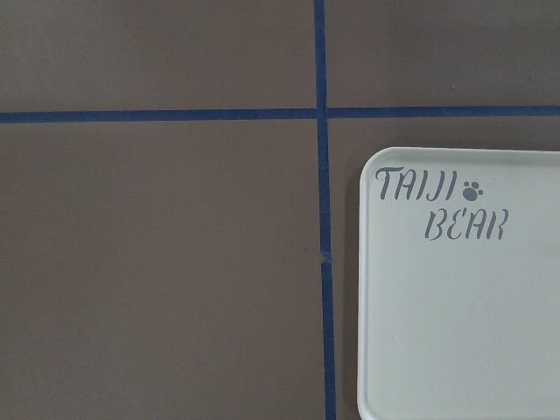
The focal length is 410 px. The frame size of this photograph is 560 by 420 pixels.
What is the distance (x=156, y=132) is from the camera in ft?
1.245

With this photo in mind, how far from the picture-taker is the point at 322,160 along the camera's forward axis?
1.264 feet

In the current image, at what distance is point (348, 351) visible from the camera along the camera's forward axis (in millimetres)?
381

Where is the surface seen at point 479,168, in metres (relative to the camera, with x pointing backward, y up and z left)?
(-0.389, 0.042, -0.191)

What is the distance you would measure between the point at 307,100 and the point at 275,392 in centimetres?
27.5

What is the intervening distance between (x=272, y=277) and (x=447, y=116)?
22.8 cm

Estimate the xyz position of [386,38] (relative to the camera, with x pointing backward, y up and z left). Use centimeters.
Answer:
(-39.0, 16.7, -10.2)

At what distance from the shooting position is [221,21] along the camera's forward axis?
1.260ft

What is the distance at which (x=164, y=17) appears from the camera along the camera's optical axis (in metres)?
0.382

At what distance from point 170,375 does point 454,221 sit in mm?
302

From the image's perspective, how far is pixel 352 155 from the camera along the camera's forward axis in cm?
38.7

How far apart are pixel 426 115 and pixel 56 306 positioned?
390 mm

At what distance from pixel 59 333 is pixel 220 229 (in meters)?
0.174

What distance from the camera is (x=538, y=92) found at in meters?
0.396

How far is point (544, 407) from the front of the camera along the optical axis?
1.264 ft

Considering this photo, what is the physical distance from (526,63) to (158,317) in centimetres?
42.8

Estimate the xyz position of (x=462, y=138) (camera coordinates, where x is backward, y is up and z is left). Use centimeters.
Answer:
(-39.1, 7.1, -17.5)

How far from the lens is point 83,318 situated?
1.223 feet
